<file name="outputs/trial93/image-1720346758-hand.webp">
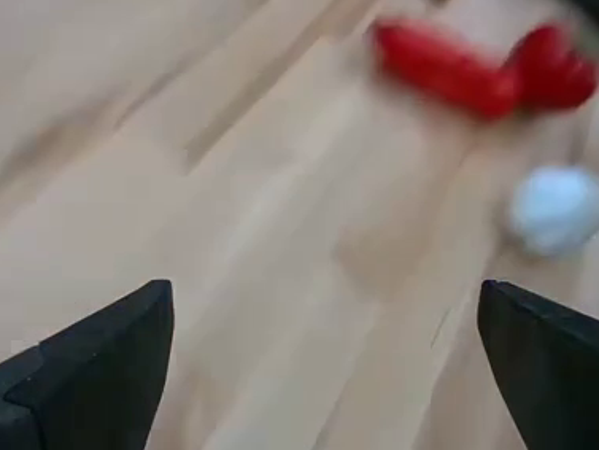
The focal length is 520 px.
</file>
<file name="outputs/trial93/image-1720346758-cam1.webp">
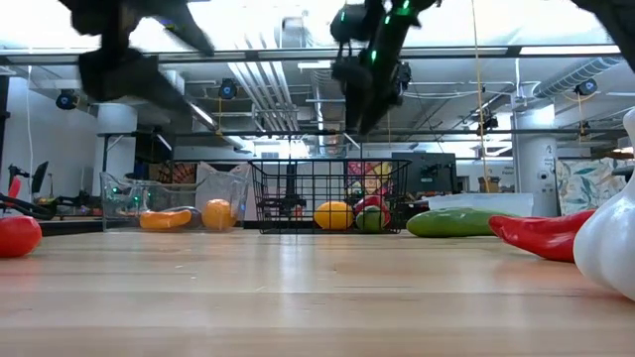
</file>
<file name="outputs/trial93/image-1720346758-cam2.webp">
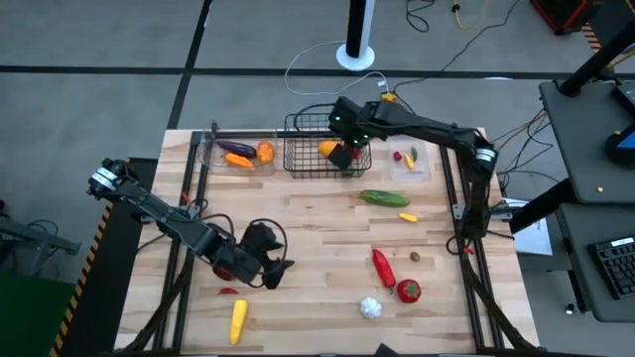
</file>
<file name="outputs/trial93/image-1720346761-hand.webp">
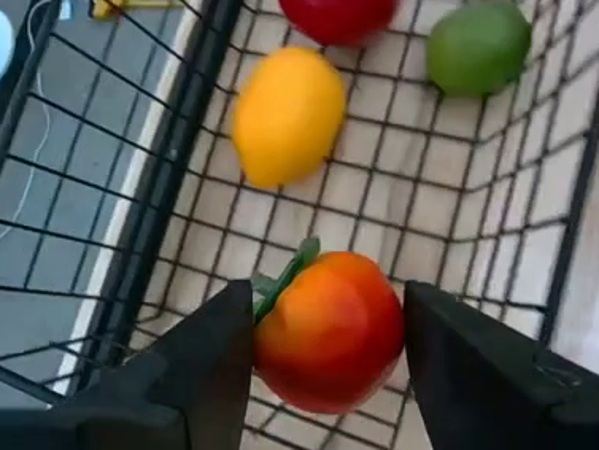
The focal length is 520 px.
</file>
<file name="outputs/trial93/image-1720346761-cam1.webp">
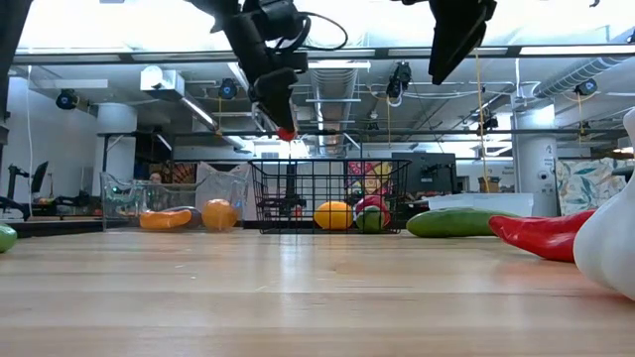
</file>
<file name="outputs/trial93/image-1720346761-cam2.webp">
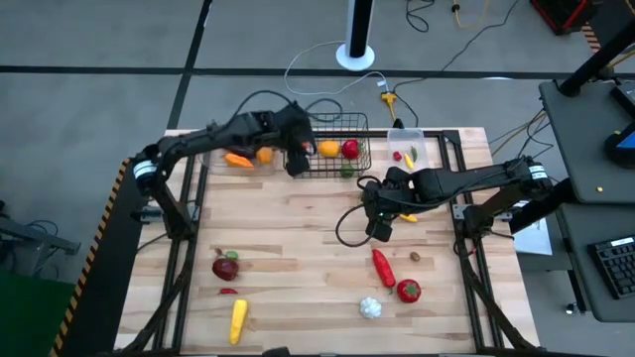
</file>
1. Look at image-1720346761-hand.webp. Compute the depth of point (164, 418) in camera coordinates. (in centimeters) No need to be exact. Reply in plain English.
5 cm from the camera.
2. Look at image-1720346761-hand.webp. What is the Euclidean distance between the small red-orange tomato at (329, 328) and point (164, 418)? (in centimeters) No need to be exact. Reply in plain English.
Roughly 5 cm in a straight line.
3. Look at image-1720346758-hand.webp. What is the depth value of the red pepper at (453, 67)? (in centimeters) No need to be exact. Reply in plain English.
Roughly 36 cm.
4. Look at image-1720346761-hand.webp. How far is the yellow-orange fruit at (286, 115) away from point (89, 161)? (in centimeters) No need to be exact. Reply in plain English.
Somewhere around 107 cm.
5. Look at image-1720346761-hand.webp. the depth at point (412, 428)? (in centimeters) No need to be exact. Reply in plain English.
It's roughly 27 cm from the lens.
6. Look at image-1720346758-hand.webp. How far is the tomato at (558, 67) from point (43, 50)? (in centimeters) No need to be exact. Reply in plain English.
Approximately 34 cm.
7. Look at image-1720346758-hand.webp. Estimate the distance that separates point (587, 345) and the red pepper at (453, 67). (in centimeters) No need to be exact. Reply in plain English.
32 cm
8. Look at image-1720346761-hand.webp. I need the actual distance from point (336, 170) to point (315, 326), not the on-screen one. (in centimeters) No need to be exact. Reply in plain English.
I'd say 21 cm.
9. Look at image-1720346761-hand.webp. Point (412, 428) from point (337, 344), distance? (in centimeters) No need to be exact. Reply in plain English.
Straight line: 20 cm.
